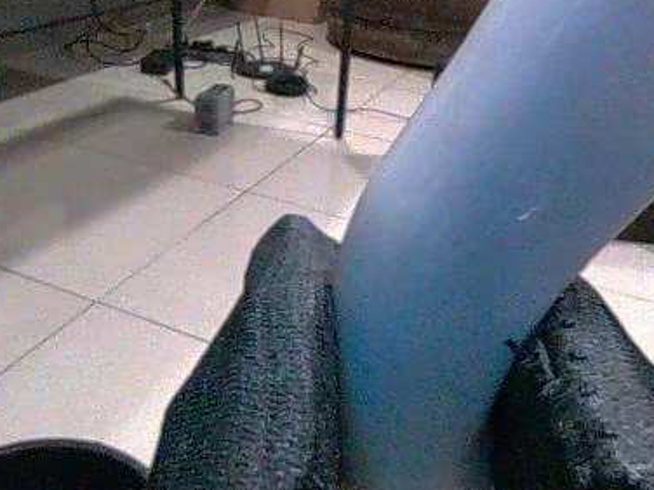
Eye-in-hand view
Operator: What's the depth of the surface at (x=491, y=212) in this frame? No need to be exact.
Robot: 7 cm
Operator: Is it the case that the surface at (x=463, y=402) lies farther from the camera than the surface at (x=120, y=318)? Yes or no?
Robot: no
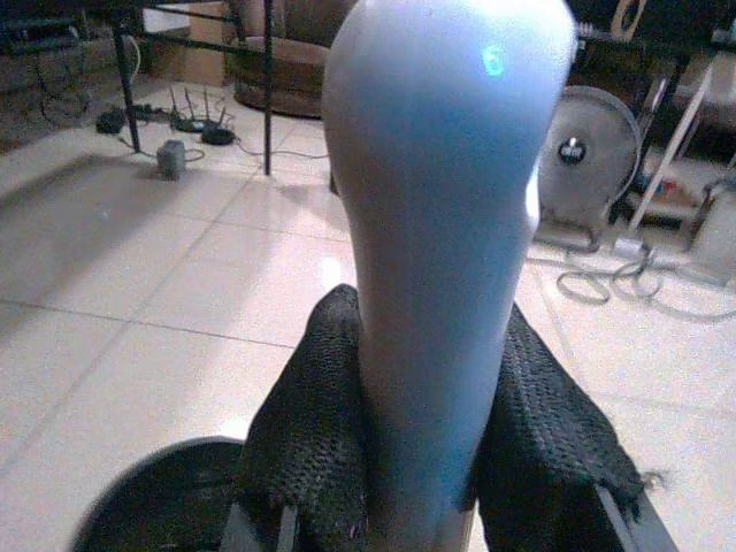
Operator: What's the depth of the surface at (x=557, y=61) in this frame? No need to be exact.
Robot: 6 cm
